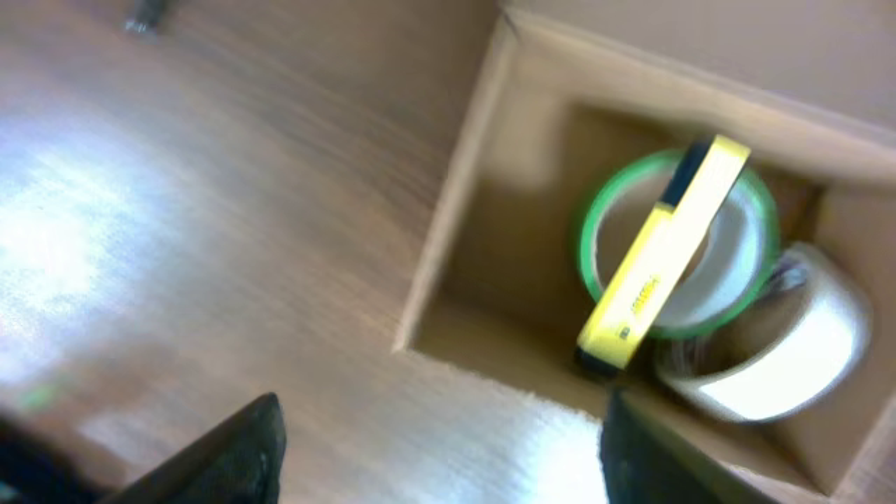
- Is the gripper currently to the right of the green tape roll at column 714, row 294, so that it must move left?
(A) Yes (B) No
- (B) No
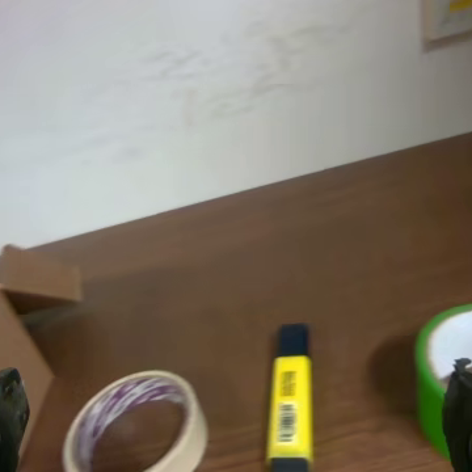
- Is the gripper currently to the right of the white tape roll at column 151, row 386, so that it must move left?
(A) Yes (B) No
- (A) Yes
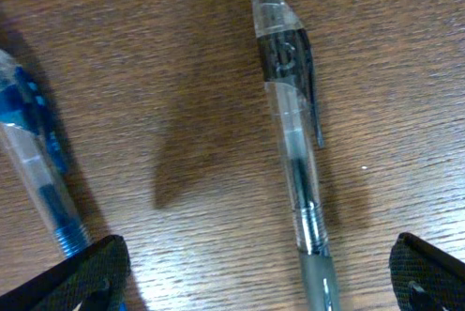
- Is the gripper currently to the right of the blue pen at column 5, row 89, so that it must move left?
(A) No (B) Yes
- (B) Yes
